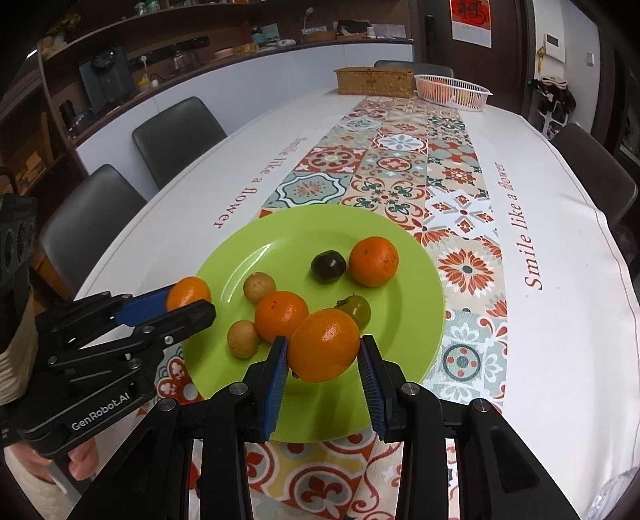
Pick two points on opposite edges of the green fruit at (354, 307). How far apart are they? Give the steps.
Real span: about 2.3 cm
Opposite edges: (344, 298), (369, 320)
Span in the image = sqrt((369 - 344)^2 + (320 - 298)^2) = 33 px
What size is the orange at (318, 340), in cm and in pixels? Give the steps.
Real span: about 3.1 cm
Opposite edges: (301, 323), (346, 369)
Span in the image = sqrt((346 - 301)^2 + (369 - 323)^2) = 64 px
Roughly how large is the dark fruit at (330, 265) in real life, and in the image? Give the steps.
Real span: about 2.9 cm
Opposite edges: (314, 276), (343, 257)
Span in the image = sqrt((343 - 314)^2 + (276 - 257)^2) = 35 px
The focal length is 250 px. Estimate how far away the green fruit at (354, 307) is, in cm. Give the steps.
Depth = focal length * real span / span in the image = 250 * 2.3 / 33 = 17.4 cm
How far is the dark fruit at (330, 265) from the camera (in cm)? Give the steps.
Depth = focal length * real span / span in the image = 250 * 2.9 / 35 = 20.7 cm
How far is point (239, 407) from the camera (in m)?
0.070
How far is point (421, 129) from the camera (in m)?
0.423
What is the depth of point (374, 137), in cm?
40.4
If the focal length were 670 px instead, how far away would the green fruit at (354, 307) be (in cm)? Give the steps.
Depth = focal length * real span / span in the image = 670 * 2.3 / 33 = 46.7 cm
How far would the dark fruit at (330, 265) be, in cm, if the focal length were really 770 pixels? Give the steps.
Depth = focal length * real span / span in the image = 770 * 2.9 / 35 = 63.8 cm
